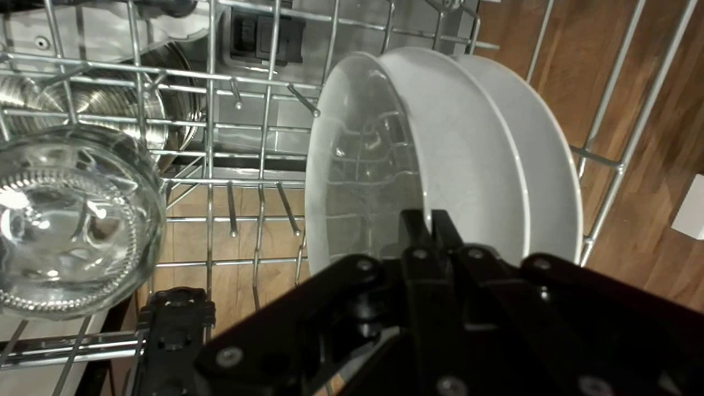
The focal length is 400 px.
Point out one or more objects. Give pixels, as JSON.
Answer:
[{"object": "clear glass jar", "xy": [71, 225]}, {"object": "white plate", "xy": [363, 159]}, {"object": "metal pot", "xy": [110, 104]}]

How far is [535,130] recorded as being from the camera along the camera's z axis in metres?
0.207

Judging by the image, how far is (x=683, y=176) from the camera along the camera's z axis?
1340 millimetres

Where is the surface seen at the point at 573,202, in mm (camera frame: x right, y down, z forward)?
(108, 2, 198)

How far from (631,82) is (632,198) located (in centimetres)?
39.9

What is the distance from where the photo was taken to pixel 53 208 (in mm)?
152

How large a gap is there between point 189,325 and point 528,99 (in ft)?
0.969

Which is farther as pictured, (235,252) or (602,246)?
(602,246)

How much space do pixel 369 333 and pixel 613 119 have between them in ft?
4.319

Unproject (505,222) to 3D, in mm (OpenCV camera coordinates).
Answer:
(71, 11, 189)

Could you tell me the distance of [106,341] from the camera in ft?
1.030

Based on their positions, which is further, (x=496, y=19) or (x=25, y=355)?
(x=496, y=19)

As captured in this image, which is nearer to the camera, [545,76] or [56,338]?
[56,338]

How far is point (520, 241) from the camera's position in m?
0.186

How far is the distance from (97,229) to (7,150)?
4.2cm

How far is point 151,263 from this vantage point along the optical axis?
0.183m

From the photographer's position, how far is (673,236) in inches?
57.11

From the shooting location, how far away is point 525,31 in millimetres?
1005
